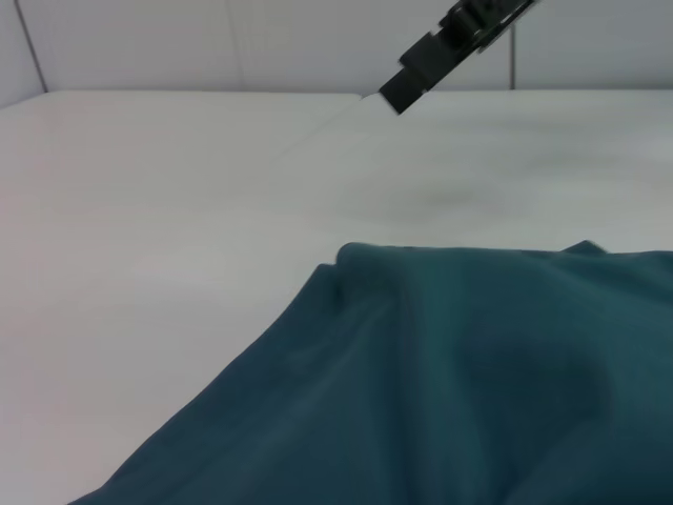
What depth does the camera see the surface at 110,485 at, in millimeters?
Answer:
Maybe 270mm.
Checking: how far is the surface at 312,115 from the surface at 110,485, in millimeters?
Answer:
I'd say 574mm.
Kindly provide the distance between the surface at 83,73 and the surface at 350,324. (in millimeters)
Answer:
856mm
